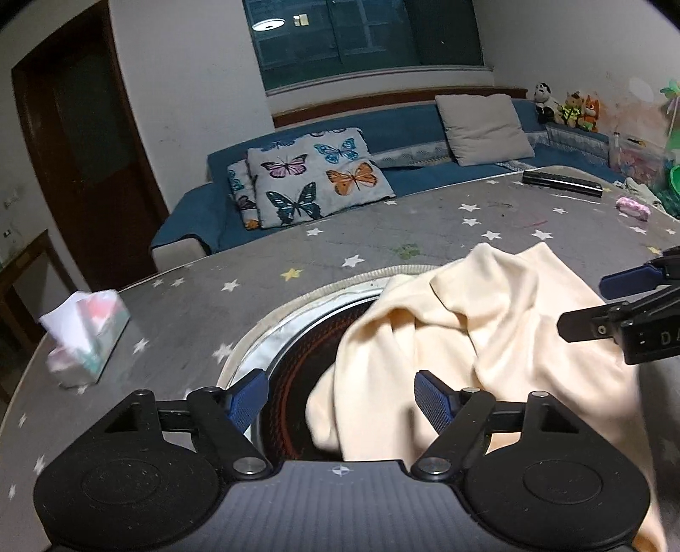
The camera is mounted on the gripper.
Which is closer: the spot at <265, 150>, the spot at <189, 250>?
spot at <189, 250>
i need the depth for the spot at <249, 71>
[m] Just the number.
1.39
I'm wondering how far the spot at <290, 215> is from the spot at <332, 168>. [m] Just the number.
0.29
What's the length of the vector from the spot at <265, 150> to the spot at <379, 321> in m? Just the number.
1.43
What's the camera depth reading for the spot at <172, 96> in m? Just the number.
1.33
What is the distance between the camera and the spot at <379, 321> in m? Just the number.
0.23
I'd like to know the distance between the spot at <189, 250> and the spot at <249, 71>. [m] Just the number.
1.17
